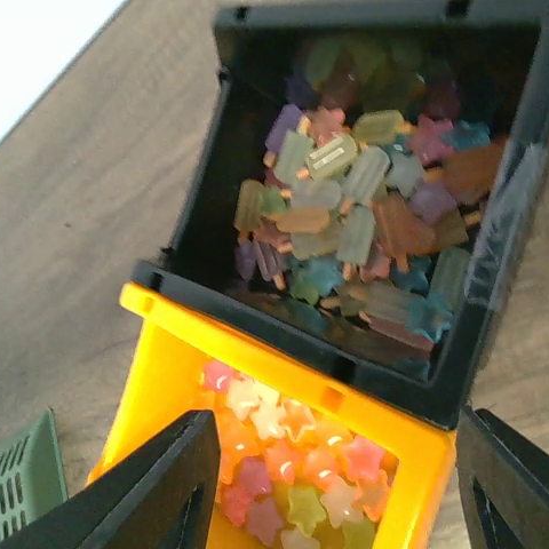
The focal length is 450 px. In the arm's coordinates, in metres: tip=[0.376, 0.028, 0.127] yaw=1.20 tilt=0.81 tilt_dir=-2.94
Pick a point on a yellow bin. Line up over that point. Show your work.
Yellow bin: pixel (429, 452)
Spot straight below the gripper: (395, 421)
Offset right in the picture ~ 0.009 m
Offset up in the picture ~ -0.007 m
Picture right, in the arm's axes = (cos(yaw), sin(yaw)) = (cos(1.20), sin(1.20)) = (0.362, 0.932)
Picture up, in the arm's axes = (-sin(yaw), cos(yaw)) = (-0.932, 0.362)
Move = offset right * picture right + offset up * picture up = 0.009 * (0.362, 0.932) + (-0.007) * (-0.932, 0.362) = (0.010, 0.006) m
Goal = tip + move = (0.376, 0.028) + (0.010, 0.006) = (0.386, 0.034) m
Distance to move = sqrt(0.010**2 + 0.006**2) = 0.012 m
Lined up before moving (within 0.02 m)? 0.012 < 0.02, so yes
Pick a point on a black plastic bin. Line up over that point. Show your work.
Black plastic bin: pixel (520, 45)
Spot straight below the gripper: (395, 421)
Offset right in the picture ~ 0.041 m
Offset up in the picture ~ 0.107 m
Picture right, in the arm's axes = (cos(yaw), sin(yaw)) = (cos(1.20), sin(1.20)) = (0.362, 0.932)
Picture up, in the arm's axes = (-sin(yaw), cos(yaw)) = (-0.932, 0.362)
Move = offset right * picture right + offset up * picture up = 0.041 * (0.362, 0.932) + 0.107 * (-0.932, 0.362) = (-0.085, 0.077) m
Goal = tip + move = (0.376, 0.028) + (-0.085, 0.077) = (0.291, 0.105) m
Distance to move = sqrt((-0.085)**2 + 0.077**2) = 0.115 m
Lined up before moving (within 0.02 m)? 0.115 >= 0.02, so no
